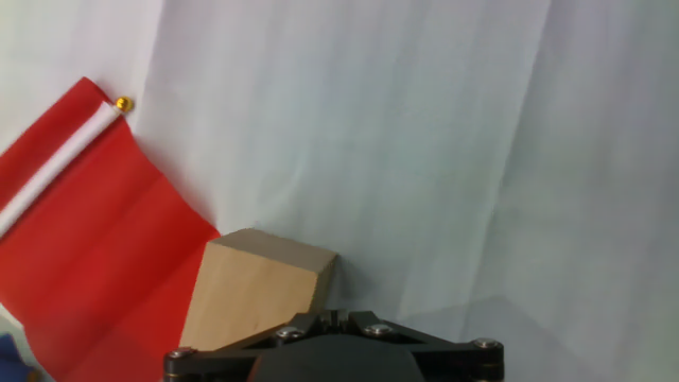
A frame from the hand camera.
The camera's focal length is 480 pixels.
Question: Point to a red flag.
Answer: (96, 244)

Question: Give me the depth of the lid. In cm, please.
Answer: no lid visible

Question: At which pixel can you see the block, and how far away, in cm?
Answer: (255, 291), 21.3 centimetres

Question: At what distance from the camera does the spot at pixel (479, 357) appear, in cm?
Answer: 11.9

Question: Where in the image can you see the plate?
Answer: not in view

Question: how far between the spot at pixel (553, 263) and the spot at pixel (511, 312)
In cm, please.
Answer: 3.6

